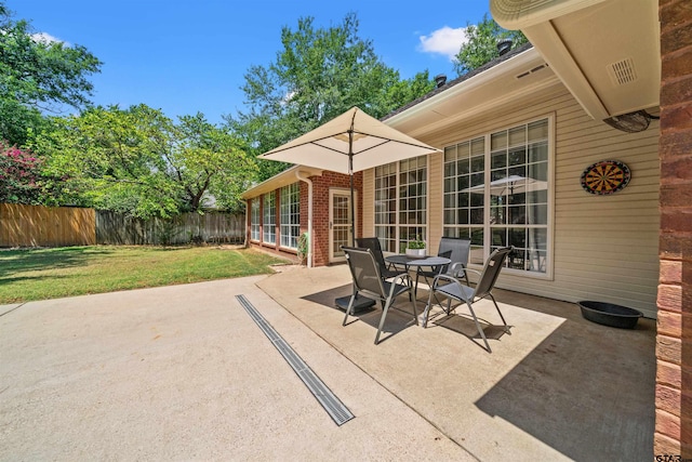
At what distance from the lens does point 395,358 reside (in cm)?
251

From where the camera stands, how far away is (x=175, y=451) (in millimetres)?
1539

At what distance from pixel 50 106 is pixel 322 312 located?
72.3 feet

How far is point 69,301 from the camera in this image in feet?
14.2

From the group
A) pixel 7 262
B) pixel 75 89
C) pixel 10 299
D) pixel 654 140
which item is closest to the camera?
pixel 654 140

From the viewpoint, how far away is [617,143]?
3619mm

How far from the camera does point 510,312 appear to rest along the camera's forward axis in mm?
3676

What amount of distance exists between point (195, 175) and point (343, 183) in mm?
9278

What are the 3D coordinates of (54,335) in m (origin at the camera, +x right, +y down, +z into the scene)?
(-3.36, 1.21, 3.07)

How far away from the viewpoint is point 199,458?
149 cm

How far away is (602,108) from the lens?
3236 millimetres

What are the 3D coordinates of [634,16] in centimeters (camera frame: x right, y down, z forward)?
(209, -155, 193)

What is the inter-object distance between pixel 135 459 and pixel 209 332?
1736 mm

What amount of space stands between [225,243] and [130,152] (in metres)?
6.06

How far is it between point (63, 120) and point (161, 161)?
3.57m

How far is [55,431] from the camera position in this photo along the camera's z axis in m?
1.69

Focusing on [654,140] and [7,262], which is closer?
[654,140]

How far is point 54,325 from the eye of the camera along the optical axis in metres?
3.37

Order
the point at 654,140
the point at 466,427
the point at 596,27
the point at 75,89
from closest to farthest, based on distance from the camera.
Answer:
the point at 466,427 < the point at 596,27 < the point at 654,140 < the point at 75,89

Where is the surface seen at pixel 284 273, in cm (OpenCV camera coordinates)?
(-152, 105, 661)

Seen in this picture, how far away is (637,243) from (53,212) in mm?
19152

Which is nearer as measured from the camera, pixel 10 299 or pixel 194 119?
pixel 10 299
